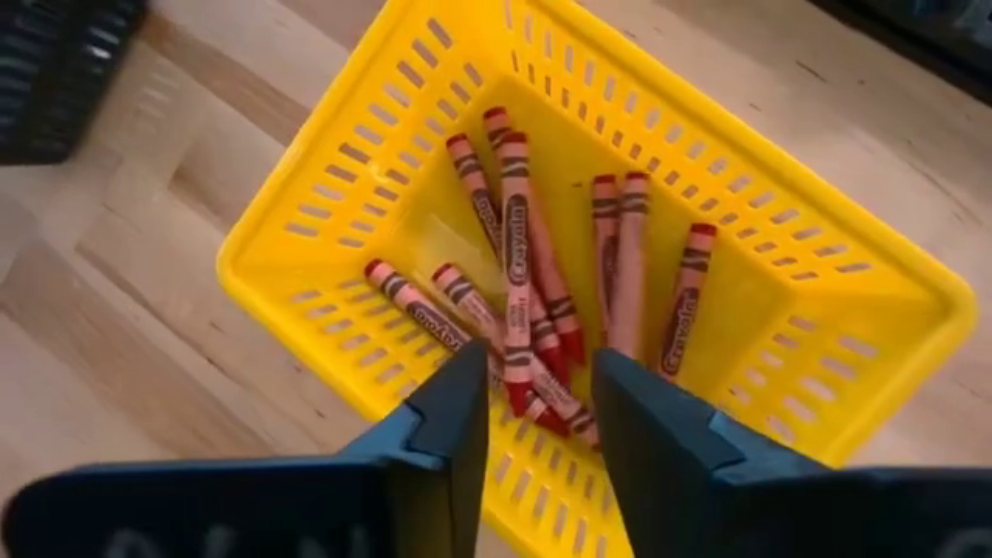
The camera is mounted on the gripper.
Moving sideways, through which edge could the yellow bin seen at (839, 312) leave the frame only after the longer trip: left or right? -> left
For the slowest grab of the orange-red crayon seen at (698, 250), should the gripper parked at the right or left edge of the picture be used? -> left
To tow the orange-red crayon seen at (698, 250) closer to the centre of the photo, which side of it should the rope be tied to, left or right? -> left
